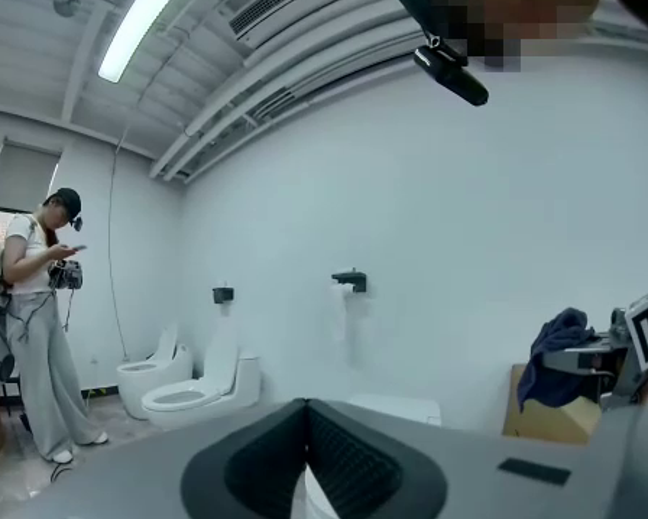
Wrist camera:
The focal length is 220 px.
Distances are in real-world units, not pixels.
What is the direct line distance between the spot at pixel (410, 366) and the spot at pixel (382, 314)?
11.8 in
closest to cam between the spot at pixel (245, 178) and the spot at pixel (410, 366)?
the spot at pixel (410, 366)
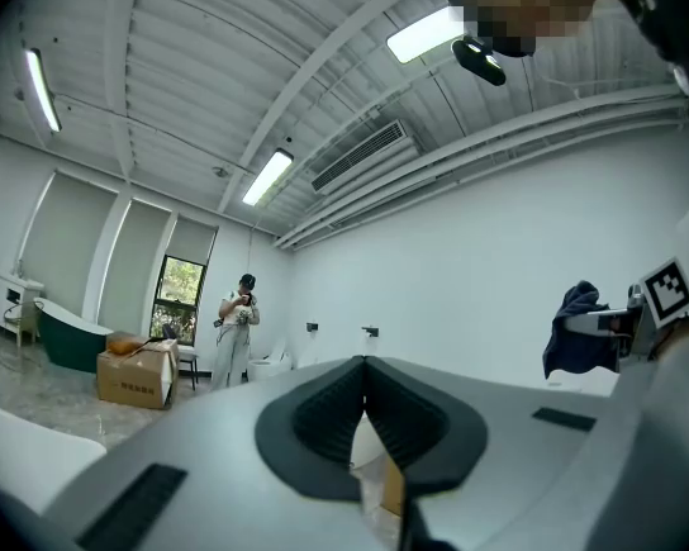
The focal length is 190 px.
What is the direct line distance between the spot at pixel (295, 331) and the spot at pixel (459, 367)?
101.5 in
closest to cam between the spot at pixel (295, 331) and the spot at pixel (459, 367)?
the spot at pixel (459, 367)
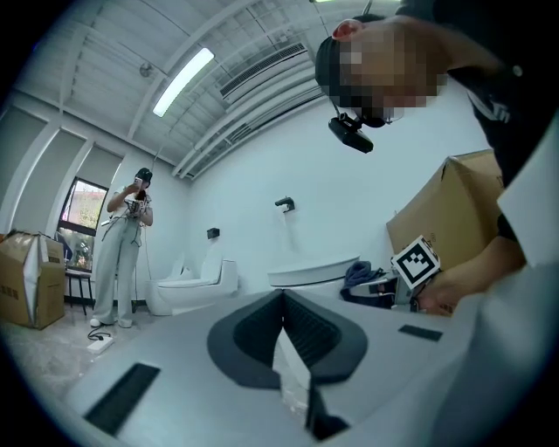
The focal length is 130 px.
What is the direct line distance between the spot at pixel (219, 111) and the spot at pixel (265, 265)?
94.5 in
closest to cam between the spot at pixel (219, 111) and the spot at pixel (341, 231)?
the spot at pixel (341, 231)
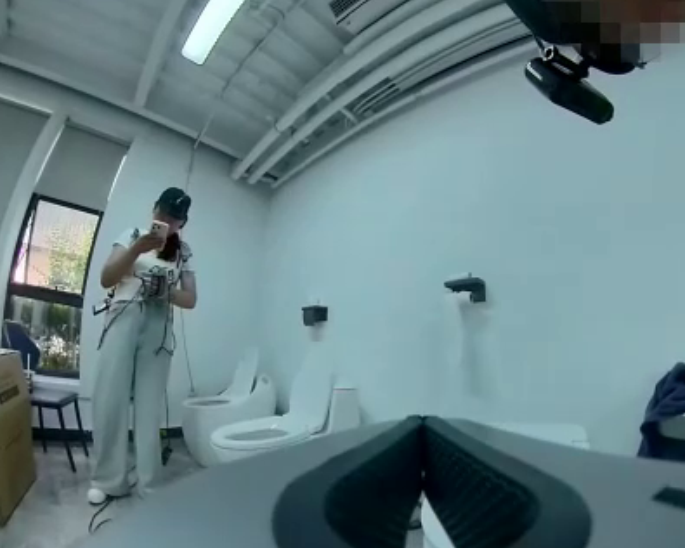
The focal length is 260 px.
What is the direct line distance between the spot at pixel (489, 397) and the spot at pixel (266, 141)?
96.1 in
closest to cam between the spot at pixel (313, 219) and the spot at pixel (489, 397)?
the spot at pixel (489, 397)
